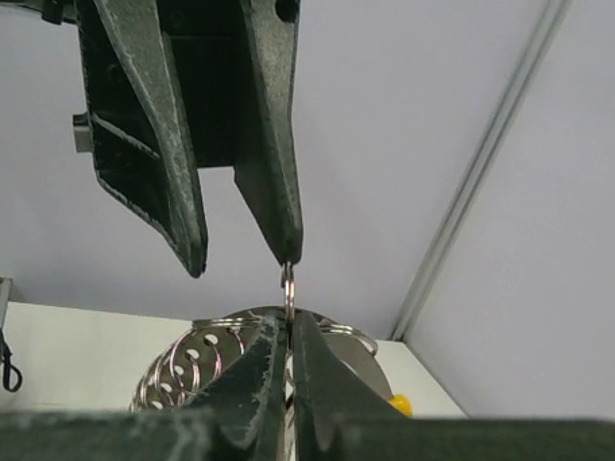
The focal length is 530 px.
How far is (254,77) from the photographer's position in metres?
0.161

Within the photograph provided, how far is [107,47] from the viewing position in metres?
0.176

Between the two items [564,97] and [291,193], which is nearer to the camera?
[291,193]

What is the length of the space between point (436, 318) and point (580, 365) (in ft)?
1.004

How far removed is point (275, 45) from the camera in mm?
165

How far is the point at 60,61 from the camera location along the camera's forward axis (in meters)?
0.672

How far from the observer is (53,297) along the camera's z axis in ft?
2.627

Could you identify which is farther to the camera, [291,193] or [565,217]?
[565,217]

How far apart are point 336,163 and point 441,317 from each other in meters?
0.366

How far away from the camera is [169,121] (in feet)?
0.482

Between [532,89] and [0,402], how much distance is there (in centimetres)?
90.8

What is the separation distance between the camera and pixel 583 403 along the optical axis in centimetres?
72.7

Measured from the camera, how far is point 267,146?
0.513 feet

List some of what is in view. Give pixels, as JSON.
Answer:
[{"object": "yellow plastic tag", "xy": [399, 403]}, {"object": "keyring", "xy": [289, 287]}]

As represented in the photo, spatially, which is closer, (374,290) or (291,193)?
(291,193)

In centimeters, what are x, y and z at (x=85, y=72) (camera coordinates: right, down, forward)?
(-7.6, -5.4, 17.9)

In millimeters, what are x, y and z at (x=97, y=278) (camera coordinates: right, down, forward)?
(-330, 76, 813)

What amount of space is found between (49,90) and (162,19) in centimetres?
58.9
